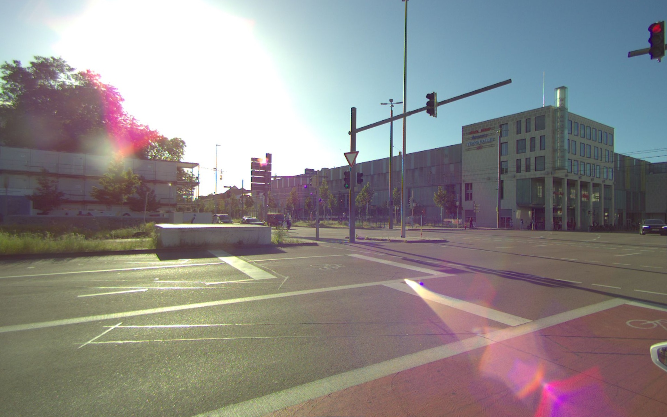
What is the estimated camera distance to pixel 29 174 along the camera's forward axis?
1493 inches

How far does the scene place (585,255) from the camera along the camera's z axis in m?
12.3

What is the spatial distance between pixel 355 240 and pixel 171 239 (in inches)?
313

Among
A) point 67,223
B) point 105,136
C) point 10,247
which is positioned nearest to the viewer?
point 10,247

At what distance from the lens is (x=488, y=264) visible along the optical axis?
9.50 m

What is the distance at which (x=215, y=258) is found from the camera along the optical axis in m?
9.75

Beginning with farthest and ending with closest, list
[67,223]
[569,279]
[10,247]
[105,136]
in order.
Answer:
[105,136]
[67,223]
[10,247]
[569,279]

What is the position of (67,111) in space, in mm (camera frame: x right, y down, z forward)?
(-34687, -12371, 44117)

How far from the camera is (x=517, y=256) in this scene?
11623mm

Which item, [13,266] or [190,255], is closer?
[13,266]

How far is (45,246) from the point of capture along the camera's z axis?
9948 mm

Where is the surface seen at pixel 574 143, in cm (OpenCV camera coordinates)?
(4565, -1240, 6546)

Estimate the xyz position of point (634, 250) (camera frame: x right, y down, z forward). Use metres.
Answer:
(12.85, 1.62, 14.75)

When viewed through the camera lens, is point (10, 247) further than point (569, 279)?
Yes

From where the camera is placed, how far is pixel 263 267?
8.42m

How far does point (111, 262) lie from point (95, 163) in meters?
40.4

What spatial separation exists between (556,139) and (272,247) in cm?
6365

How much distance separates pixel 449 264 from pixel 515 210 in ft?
208

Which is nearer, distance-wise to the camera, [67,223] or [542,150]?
[67,223]

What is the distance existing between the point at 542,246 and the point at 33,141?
57136 millimetres

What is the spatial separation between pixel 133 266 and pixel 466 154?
73.6 meters

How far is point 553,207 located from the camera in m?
72.7

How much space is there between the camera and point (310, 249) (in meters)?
11.9
